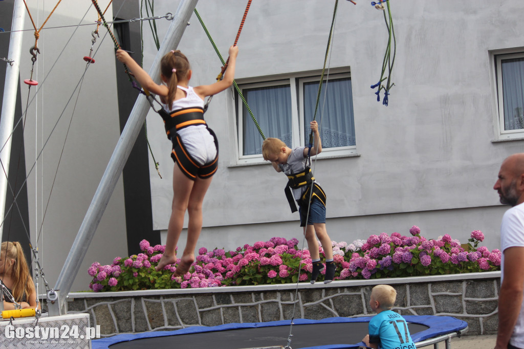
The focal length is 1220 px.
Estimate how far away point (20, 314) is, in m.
8.02
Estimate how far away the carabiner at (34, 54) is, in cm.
1004.3
